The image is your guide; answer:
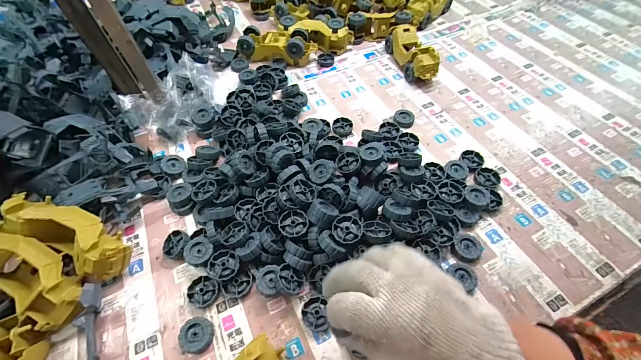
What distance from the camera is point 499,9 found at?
0.79m

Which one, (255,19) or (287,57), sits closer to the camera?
(287,57)

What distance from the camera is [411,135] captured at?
1.756 ft

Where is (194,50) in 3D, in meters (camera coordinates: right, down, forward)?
(-0.253, -0.260, 0.596)

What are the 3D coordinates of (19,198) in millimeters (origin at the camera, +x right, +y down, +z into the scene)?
(-390, 24, 385)

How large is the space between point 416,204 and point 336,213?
0.13 meters

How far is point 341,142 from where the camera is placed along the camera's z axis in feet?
1.74

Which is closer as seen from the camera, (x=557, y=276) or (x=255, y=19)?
(x=557, y=276)

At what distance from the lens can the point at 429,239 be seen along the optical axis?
16.22 inches

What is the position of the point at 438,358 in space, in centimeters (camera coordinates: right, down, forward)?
(8.9, 13.6, 22.5)

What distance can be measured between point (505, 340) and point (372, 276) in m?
0.11

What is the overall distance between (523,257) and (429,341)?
0.28 meters

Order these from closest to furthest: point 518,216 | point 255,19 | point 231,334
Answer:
point 231,334, point 518,216, point 255,19

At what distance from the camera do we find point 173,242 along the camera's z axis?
41.5 cm

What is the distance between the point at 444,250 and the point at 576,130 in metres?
0.36

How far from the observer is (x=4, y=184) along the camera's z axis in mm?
467

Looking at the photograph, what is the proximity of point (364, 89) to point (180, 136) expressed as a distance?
37.6 centimetres

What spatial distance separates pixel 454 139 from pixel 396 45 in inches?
10.36

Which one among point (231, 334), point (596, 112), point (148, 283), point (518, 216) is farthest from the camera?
point (596, 112)

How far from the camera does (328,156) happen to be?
489 millimetres

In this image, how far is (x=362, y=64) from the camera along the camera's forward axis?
0.68 metres

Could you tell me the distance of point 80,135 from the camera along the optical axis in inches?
17.38

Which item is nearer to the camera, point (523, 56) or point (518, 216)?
point (518, 216)
